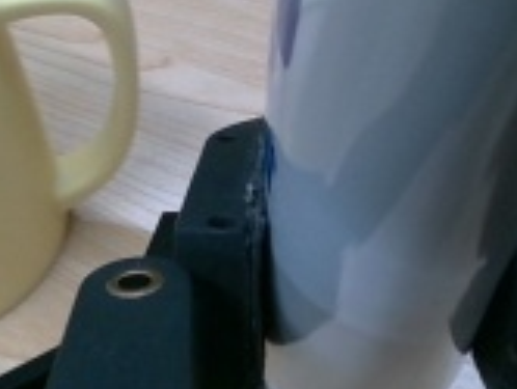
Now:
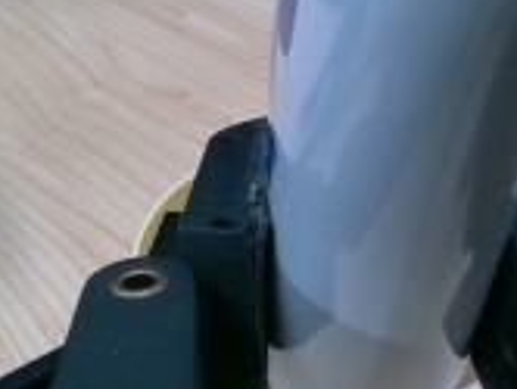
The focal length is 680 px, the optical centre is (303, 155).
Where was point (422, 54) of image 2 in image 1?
moved
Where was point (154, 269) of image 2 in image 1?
on the gripper
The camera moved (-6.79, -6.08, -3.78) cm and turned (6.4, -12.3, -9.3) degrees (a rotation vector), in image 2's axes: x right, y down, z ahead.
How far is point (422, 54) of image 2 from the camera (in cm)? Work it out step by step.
Match in image 1: it moved, so can't triangulate
Depth: about 5.2 cm
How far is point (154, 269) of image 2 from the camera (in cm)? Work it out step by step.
Match in image 1: it moves with the camera, so can't triangulate
Depth: about 7.2 cm
